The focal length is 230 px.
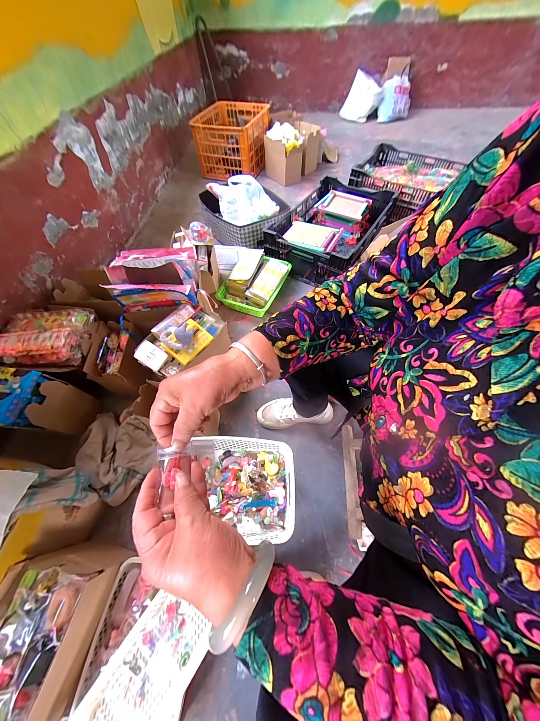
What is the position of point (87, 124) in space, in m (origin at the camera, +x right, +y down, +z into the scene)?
(-0.852, -1.099, 1.088)

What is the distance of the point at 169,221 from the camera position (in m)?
1.538

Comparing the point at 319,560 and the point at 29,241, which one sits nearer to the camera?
the point at 319,560

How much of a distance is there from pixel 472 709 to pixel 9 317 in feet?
3.955

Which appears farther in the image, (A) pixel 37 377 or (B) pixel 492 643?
(A) pixel 37 377

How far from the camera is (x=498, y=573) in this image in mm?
148

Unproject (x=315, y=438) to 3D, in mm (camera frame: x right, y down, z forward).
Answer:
(145, 250, 748)

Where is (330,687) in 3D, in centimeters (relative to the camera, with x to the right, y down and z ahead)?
(3.9, 21.2, 15.2)

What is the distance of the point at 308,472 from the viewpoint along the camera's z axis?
69.7 centimetres

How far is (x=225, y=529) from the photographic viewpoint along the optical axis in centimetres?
19.6

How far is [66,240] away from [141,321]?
1.927 ft

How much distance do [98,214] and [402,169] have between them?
5.310 ft

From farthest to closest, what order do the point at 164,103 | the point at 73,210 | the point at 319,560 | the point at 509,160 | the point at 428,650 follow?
the point at 164,103
the point at 73,210
the point at 319,560
the point at 428,650
the point at 509,160

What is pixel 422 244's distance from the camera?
20.5 cm

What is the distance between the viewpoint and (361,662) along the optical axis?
15.9 cm

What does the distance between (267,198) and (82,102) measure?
0.909 meters

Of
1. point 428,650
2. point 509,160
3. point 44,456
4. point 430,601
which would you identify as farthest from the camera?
point 44,456

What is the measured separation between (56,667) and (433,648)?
603 millimetres

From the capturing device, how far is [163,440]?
25.2 cm

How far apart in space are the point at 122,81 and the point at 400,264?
221.2 cm

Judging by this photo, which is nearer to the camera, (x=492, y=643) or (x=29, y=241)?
(x=492, y=643)

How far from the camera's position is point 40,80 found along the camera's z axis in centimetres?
87.6

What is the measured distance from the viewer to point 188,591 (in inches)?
6.71
